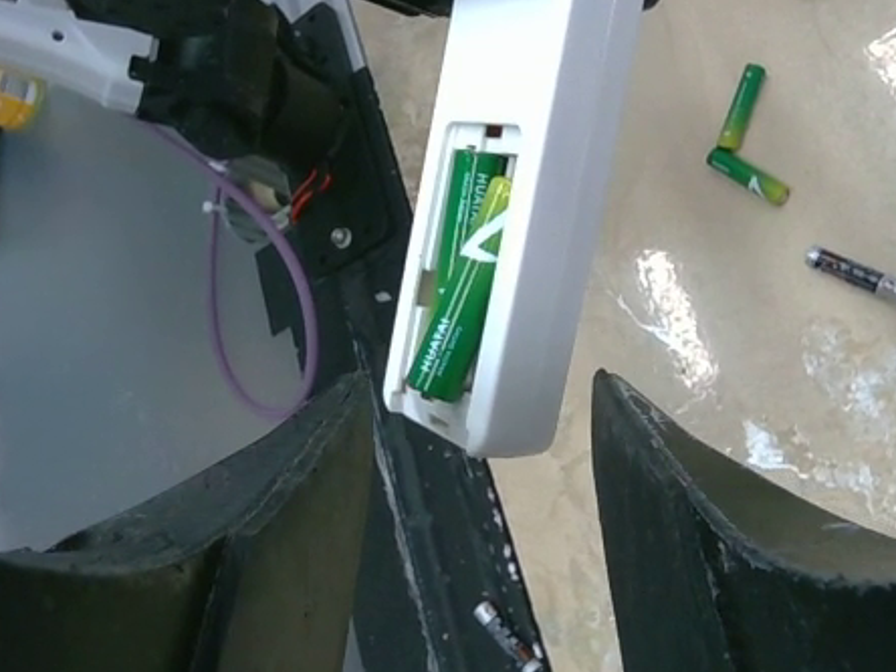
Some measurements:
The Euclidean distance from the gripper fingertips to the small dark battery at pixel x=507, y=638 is 29 cm.
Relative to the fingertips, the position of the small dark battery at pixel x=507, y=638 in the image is lower.
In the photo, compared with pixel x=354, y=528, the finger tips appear higher.
